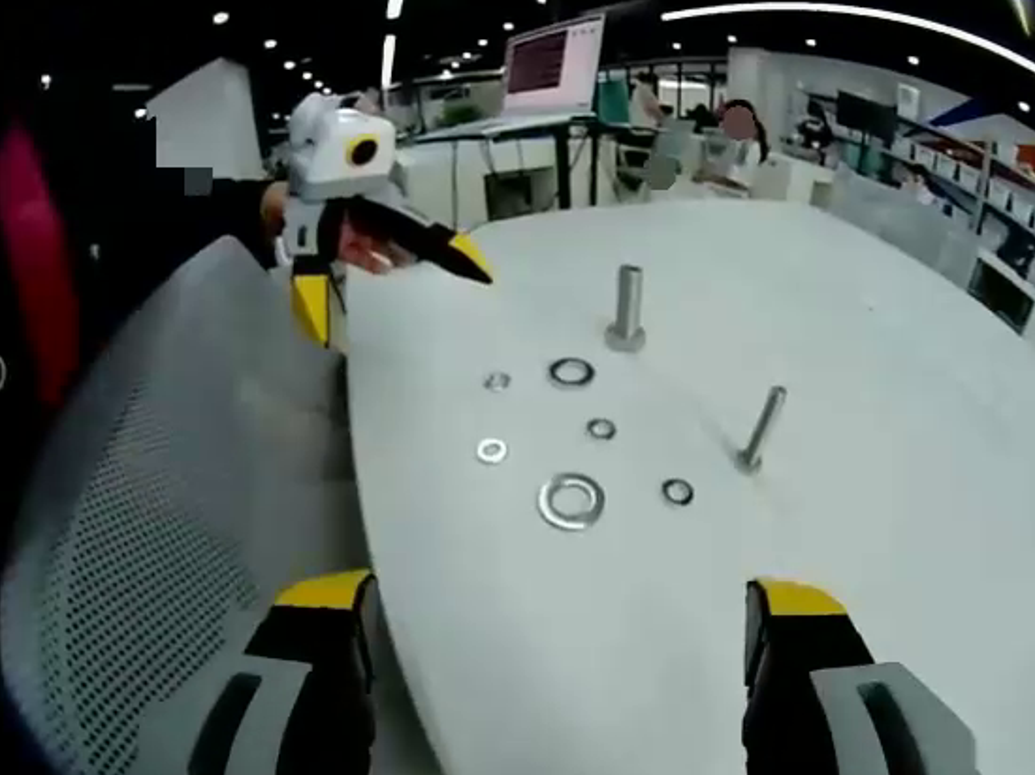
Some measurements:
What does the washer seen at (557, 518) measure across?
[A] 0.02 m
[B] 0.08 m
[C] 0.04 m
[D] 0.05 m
[C]
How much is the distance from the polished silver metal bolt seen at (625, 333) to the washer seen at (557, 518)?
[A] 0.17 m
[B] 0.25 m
[A]
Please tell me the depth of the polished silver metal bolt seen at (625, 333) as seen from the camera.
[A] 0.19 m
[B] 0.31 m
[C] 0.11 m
[B]
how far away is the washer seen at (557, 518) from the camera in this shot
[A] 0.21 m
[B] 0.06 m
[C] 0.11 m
[A]
